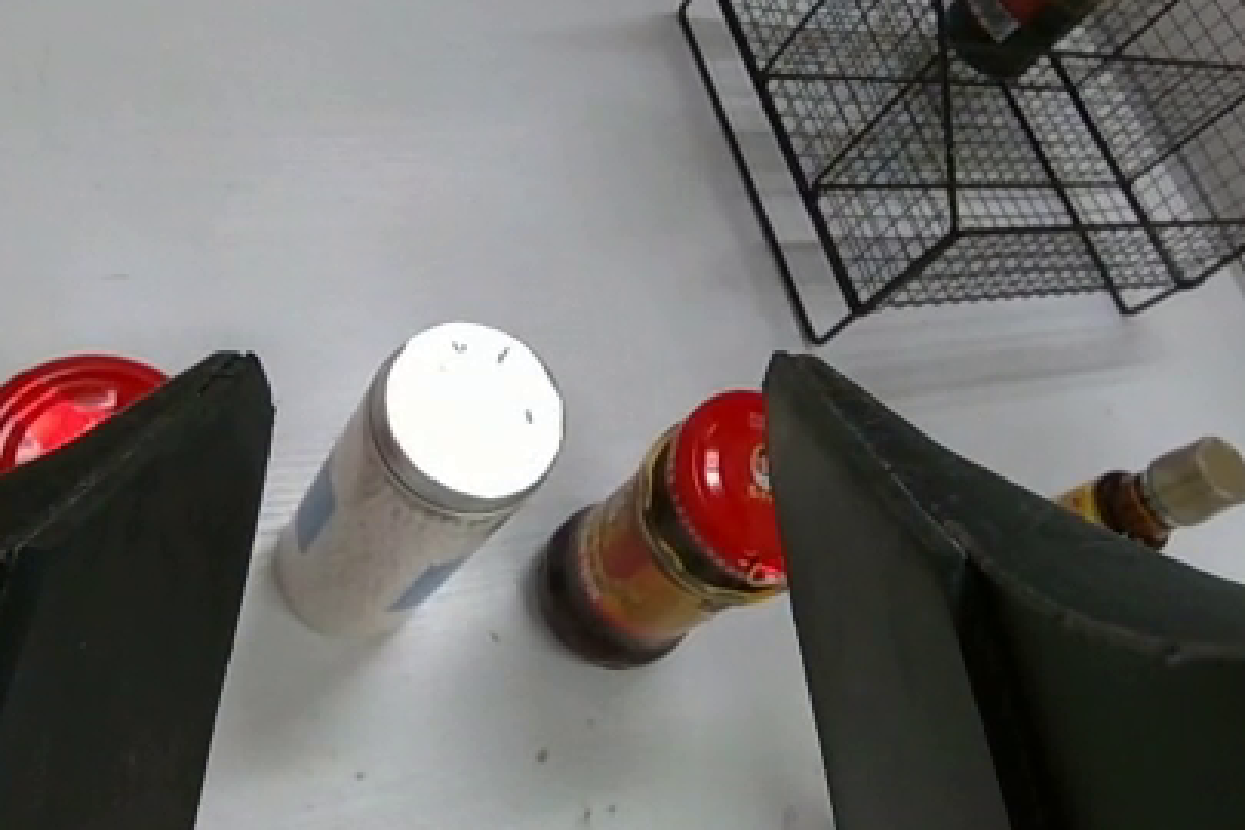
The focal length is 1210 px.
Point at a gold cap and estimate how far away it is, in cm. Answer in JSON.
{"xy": [1200, 481], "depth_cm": 45.1}
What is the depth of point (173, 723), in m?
0.112
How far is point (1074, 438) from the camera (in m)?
0.647
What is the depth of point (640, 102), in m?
0.649
